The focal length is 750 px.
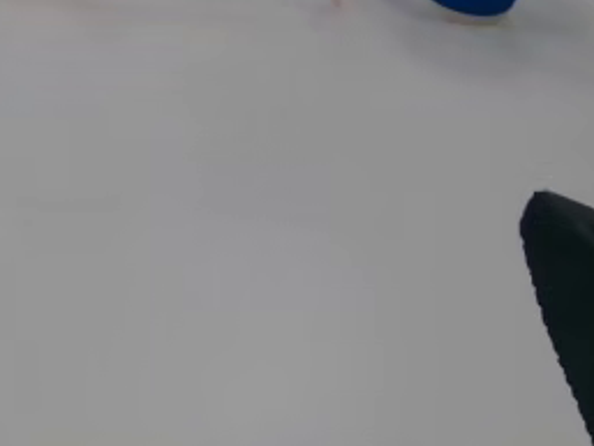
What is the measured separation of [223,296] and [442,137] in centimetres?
17.0

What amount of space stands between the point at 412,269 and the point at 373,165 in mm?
71

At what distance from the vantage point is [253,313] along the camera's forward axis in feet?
0.98

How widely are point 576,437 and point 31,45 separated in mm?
332

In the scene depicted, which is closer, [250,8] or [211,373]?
[211,373]

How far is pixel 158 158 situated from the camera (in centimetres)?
35.7

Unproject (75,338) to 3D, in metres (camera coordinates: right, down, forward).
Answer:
(-0.083, 0.043, 0.271)

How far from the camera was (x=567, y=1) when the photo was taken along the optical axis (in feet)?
1.86

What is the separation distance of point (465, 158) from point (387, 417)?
17.1cm

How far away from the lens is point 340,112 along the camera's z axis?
0.41 metres

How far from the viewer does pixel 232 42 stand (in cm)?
44.8

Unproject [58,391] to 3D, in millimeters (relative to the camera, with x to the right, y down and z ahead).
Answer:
(-84, 59, 253)

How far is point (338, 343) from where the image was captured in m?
0.30

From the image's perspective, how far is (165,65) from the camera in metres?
0.42

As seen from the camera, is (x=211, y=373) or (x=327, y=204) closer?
(x=211, y=373)

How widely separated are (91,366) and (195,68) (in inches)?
8.31

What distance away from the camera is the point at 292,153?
1.244 ft

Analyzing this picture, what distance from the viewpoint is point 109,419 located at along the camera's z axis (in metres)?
0.25

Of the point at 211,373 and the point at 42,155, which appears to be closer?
the point at 211,373

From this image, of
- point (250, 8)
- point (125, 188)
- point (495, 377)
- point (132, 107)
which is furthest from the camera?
point (250, 8)

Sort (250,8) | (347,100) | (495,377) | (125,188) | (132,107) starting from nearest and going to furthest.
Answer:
(495,377) → (125,188) → (132,107) → (347,100) → (250,8)

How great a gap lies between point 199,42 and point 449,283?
21.0 centimetres

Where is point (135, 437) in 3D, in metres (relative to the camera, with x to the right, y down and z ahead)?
(-0.055, 0.073, 0.247)
